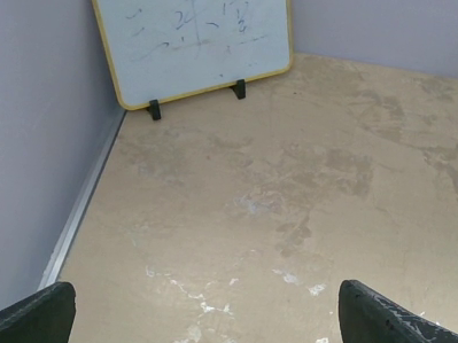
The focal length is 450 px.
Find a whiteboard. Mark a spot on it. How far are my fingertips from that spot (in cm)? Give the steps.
Where the fingertips would meet: pixel (206, 290), depth ≈ 14.8 cm
Whiteboard: pixel (193, 16), depth ≈ 66.0 cm
Forward = object depth - fingertip depth = 66.0 - 14.8 = 51.2 cm
Right of the fingertips ≈ -4.7 cm
Down from the fingertips ≈ -32.0 cm
Distance = sqrt(forward^2 + right^2 + down^2) = sqrt(51.2^2 + (-4.7)^2 + (-32.0)^2) = 60.6 cm
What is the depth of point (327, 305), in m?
0.563
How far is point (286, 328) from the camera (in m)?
0.545
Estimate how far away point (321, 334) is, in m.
0.544
